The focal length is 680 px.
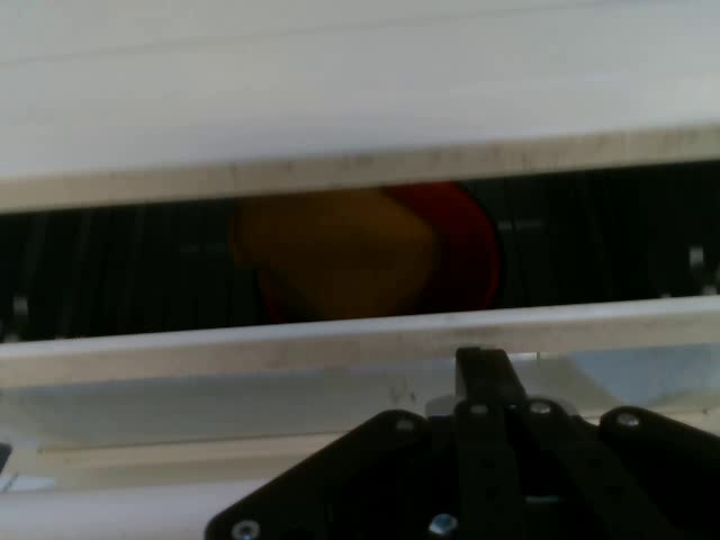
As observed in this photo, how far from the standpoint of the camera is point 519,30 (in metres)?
0.230

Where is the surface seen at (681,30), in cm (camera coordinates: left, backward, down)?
(-10.5, -22.4, -7.8)

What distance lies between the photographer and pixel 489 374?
154 millimetres

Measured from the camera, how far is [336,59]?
0.753 ft

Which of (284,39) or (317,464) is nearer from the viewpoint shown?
(317,464)

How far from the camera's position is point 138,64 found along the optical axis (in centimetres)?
23.5

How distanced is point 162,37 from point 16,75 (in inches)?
2.02

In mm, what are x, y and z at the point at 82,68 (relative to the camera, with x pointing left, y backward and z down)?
(96, -237, -69)

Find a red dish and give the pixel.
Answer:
(464, 243)

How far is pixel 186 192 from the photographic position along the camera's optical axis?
0.217 metres

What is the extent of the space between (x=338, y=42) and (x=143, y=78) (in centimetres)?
6.7

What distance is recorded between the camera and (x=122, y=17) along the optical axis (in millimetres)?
251

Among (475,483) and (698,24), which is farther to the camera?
(698,24)

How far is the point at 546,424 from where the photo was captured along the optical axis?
5.03 inches

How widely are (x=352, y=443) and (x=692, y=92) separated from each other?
15.7cm

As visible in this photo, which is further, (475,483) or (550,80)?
(550,80)

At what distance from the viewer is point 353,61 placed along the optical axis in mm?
228

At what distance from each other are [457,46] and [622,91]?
0.180ft
